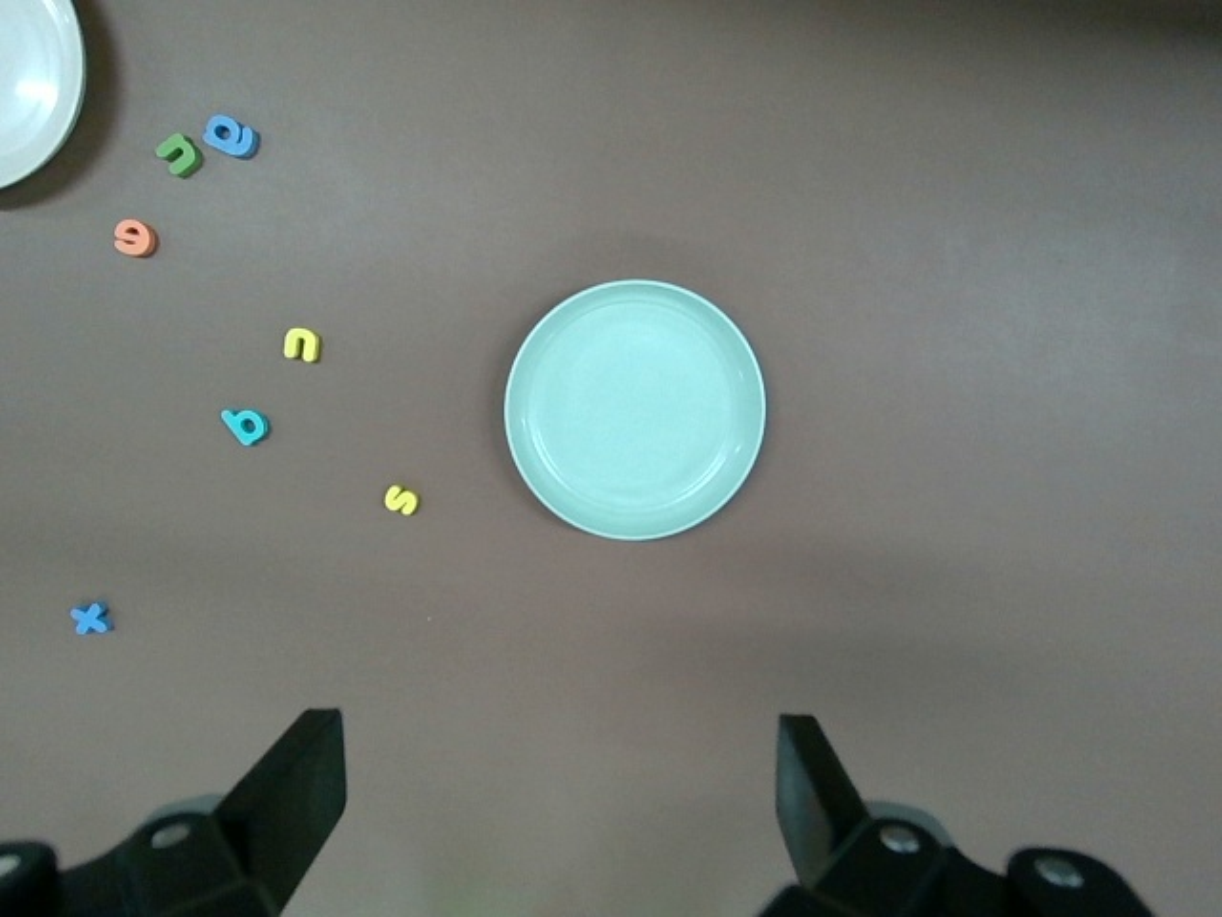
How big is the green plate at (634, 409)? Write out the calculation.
Physical size: about 19.9 cm
Opposite edges: (505, 410), (766, 410)
Size in the image = 766 - 505 = 261 px
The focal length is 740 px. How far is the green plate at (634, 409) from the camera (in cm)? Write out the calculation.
Distance = focal length * physical size / size in the image = 740 * 19.9 / 261 = 56.4 cm
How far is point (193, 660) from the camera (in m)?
0.610
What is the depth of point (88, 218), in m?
0.547
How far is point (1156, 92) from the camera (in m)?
0.559
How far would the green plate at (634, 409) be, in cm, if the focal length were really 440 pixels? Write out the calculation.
Distance = focal length * physical size / size in the image = 440 * 19.9 / 261 = 33.5 cm
